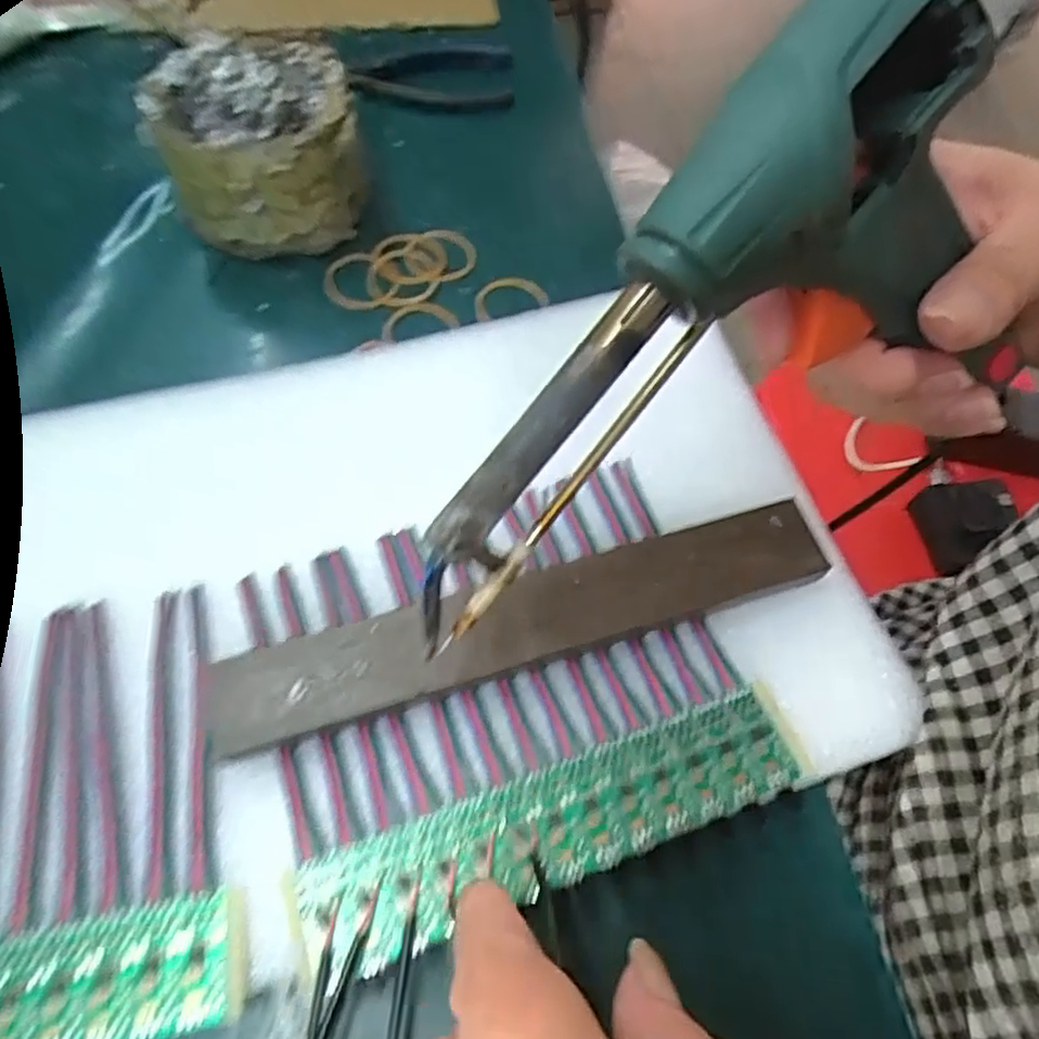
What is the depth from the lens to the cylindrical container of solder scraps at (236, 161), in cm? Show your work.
Edge pixels: (140, 124), (359, 125)
True size across the view ≈ 9.9 cm
Apparent size = √((359 − 140)² + (125 − 124)²) = 219 px
Focal length ≈ 720 px
Depth = focal length × true size ÷ apparent size = 720 × 9.9 ÷ 219 = 32.5 cm
